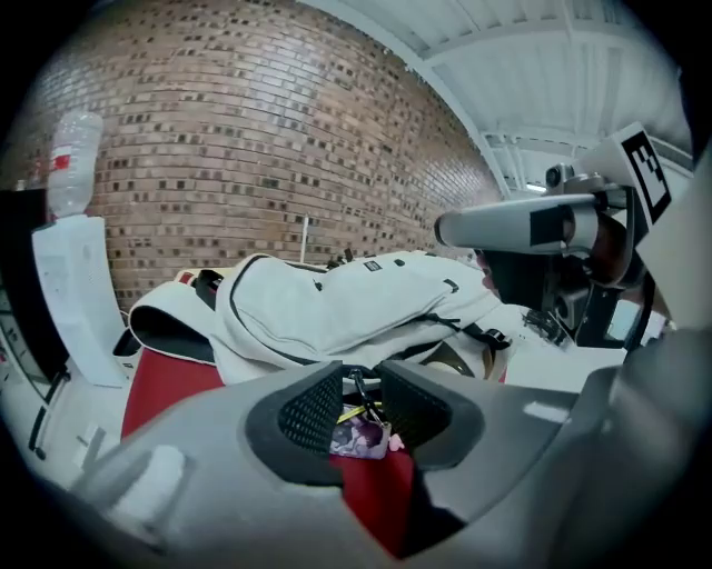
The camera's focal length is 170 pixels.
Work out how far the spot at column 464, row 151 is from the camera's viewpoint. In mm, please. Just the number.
1542
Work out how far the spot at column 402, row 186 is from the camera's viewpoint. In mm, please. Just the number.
1274
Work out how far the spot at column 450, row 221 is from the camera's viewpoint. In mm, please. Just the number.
91
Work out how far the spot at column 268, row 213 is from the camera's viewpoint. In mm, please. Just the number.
849
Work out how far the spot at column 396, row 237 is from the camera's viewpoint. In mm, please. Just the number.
1479
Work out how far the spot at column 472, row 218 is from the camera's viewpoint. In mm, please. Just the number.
80
